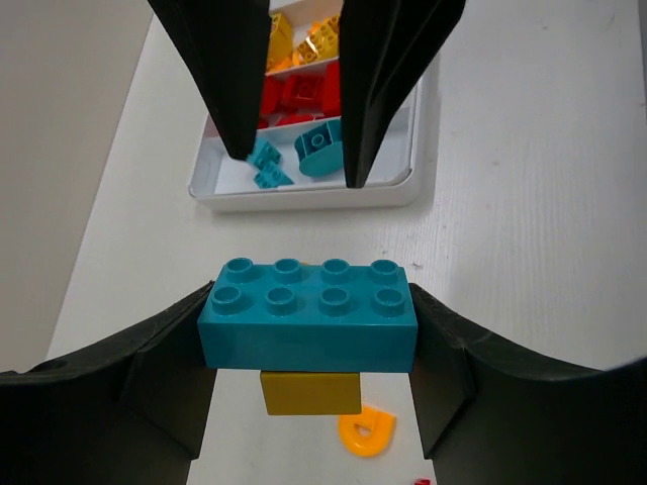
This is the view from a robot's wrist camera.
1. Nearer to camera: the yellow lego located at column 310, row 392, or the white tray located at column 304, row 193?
the yellow lego
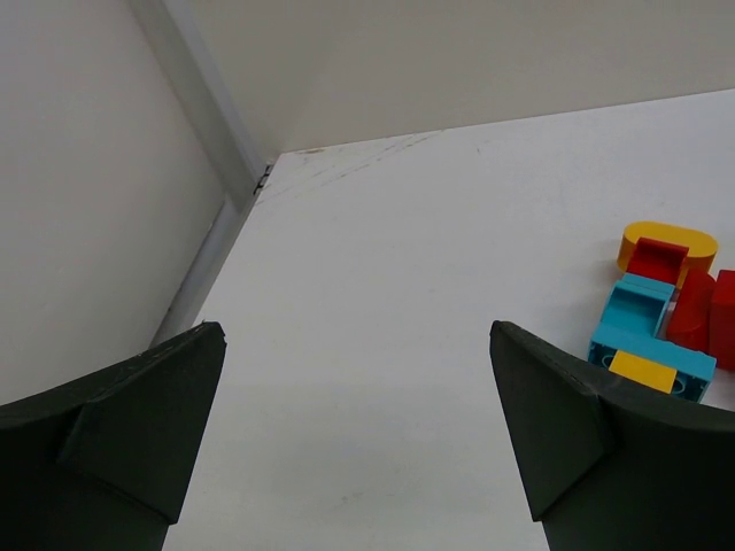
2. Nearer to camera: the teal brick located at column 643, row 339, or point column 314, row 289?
the teal brick located at column 643, row 339
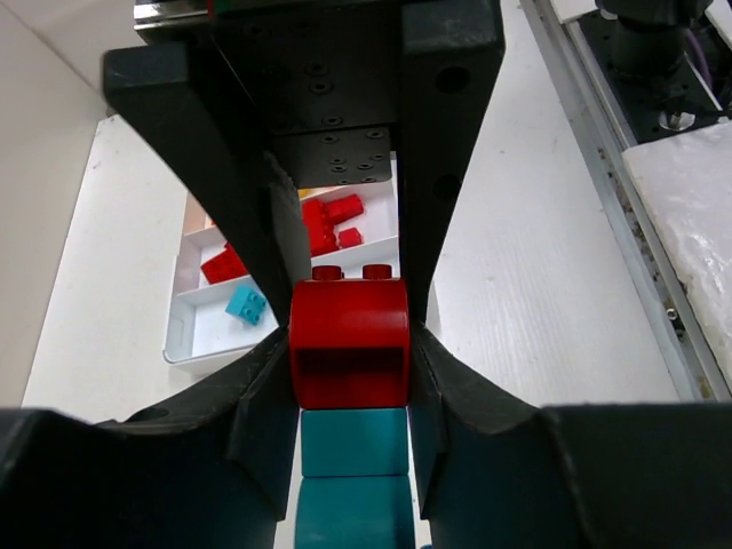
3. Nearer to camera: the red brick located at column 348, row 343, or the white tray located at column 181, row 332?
the red brick
